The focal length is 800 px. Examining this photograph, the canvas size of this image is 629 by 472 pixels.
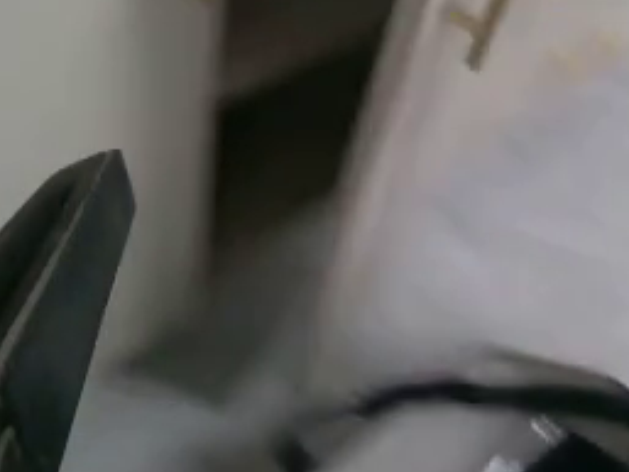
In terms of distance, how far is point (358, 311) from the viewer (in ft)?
3.19

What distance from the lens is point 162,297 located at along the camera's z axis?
0.76m

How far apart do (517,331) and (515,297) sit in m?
0.05

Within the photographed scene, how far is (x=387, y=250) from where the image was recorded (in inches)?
40.32

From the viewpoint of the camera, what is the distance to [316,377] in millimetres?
920

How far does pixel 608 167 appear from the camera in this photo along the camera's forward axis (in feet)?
3.87

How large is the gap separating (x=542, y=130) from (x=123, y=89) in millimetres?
831

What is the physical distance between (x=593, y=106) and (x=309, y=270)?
0.57m

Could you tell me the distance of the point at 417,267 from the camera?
102.0 cm

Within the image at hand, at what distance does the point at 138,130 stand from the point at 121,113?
0.088ft

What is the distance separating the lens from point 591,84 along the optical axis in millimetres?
1253

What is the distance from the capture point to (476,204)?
3.576ft

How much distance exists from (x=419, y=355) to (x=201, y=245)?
0.35m

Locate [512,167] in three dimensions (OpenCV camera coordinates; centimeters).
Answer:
(28.9, -10.0, 113.7)

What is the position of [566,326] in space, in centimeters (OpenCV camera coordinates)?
(33.3, 11.9, 103.4)

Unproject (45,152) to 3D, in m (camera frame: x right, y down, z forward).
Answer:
(-0.162, -0.051, 0.494)

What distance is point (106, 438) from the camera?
2.771 feet
